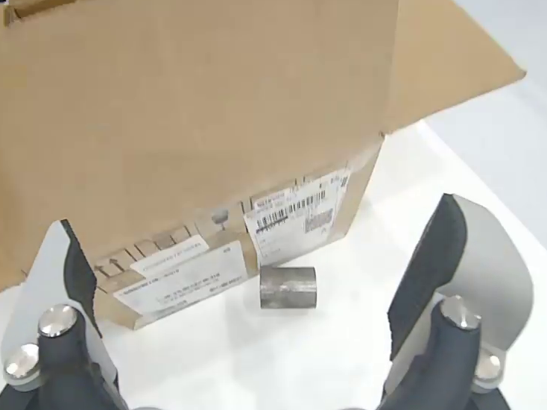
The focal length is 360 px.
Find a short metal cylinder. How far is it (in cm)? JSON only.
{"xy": [289, 289], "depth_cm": 31.0}
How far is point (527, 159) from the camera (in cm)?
108.4
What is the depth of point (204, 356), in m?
0.320
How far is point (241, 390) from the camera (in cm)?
30.5
